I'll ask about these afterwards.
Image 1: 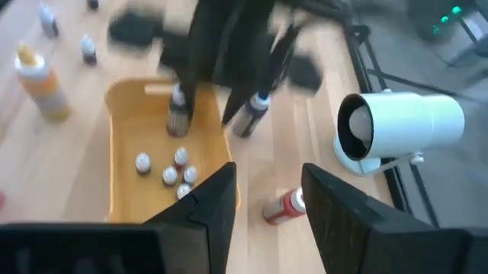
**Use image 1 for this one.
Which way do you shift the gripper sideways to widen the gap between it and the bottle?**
Right

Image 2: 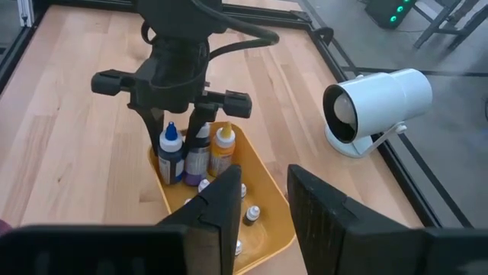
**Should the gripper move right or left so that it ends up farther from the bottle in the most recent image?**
Right

